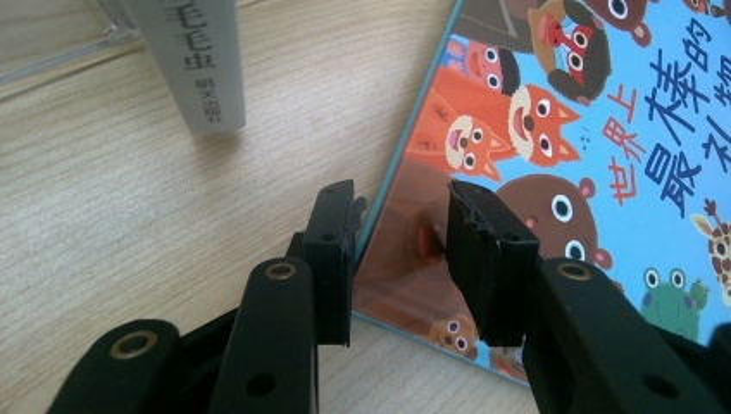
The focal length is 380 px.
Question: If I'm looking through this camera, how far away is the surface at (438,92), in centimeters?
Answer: about 13.1 centimeters

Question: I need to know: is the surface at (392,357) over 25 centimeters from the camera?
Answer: no

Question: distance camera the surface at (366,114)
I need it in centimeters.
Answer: about 13.3 centimeters

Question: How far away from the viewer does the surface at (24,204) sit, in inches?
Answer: about 3.8 inches

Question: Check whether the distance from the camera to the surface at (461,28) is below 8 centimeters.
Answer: no

